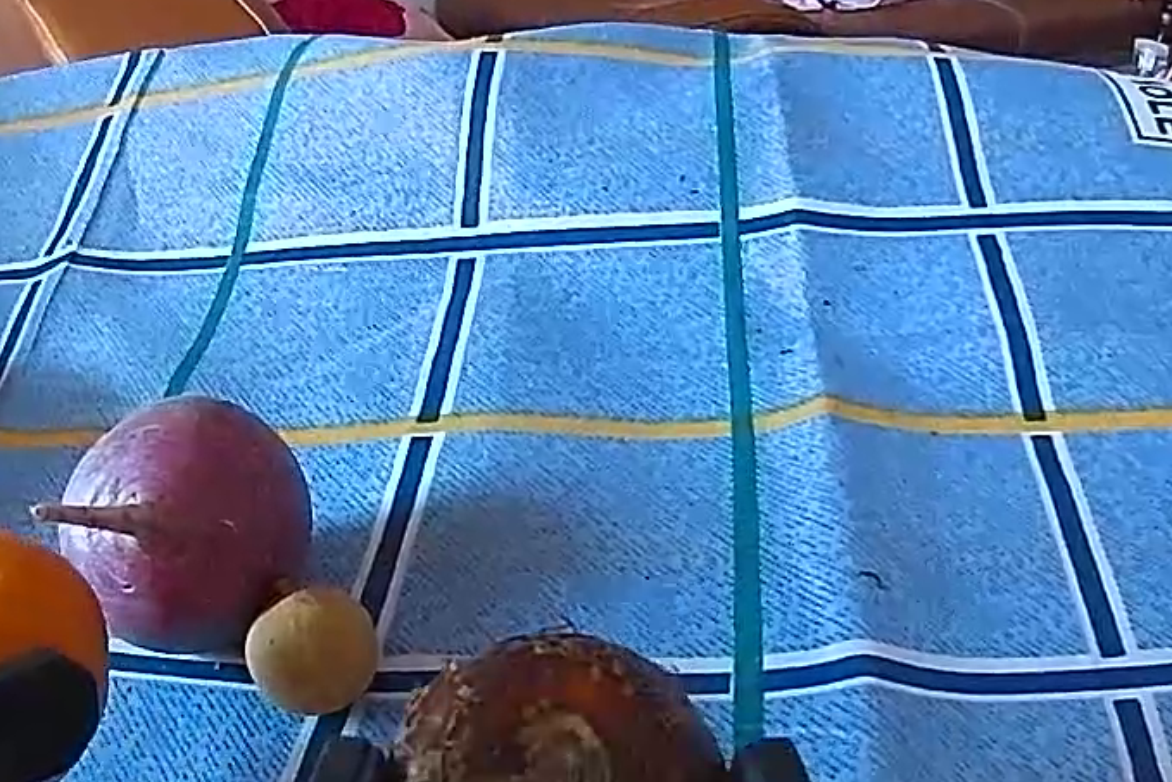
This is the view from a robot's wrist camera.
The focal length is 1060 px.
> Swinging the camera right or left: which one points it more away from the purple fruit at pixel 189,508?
right
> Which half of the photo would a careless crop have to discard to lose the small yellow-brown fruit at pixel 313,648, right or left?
left
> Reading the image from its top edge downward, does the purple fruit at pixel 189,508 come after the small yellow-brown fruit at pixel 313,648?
no
